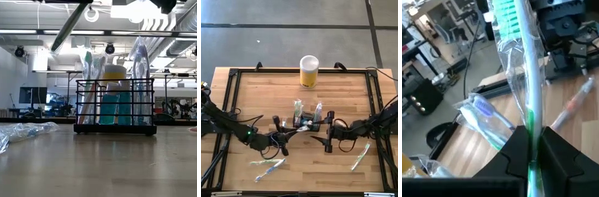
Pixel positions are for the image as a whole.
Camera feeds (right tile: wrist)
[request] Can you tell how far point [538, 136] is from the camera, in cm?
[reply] 9.3
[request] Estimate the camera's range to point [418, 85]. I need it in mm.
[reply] 3598
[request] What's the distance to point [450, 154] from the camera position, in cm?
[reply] 56.8
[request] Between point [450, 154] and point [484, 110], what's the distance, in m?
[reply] 0.350
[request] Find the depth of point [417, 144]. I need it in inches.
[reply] 112.9
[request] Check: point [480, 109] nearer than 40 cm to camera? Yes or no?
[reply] yes
